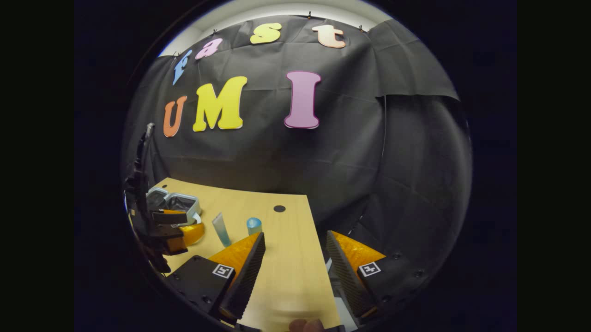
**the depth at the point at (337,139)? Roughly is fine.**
Around 0.74 meters.

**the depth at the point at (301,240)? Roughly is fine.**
Looks like 0.52 meters.

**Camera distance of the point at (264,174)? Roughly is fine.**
Approximately 0.82 meters.

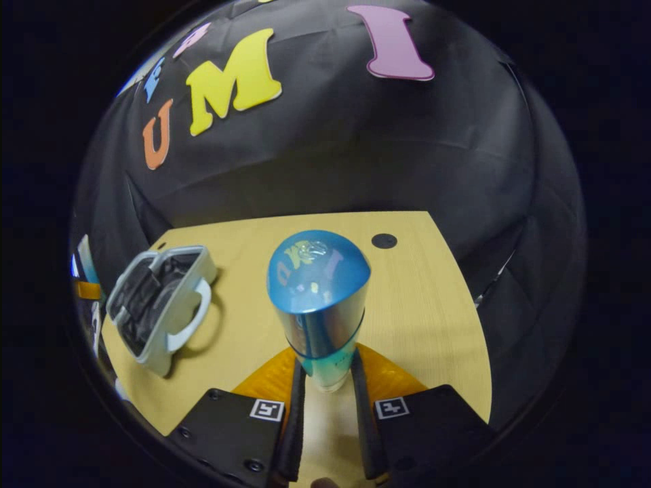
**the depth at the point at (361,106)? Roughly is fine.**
Around 0.48 meters.

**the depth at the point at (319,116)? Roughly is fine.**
Looks like 0.51 meters.

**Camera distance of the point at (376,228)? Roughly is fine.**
Approximately 0.56 meters.

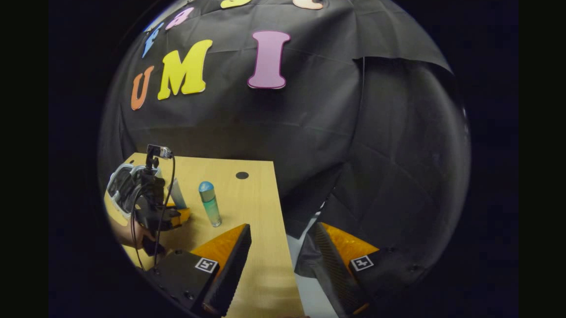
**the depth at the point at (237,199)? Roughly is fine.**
Around 0.54 meters.

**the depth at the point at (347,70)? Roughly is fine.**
Looks like 0.67 meters.

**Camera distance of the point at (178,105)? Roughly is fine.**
Approximately 0.65 meters.

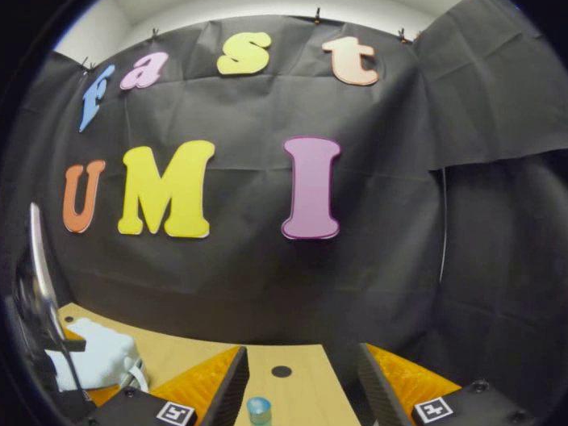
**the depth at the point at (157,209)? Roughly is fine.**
Around 0.77 meters.

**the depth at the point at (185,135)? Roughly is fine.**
Looks like 0.79 meters.

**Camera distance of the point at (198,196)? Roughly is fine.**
Approximately 0.78 meters.

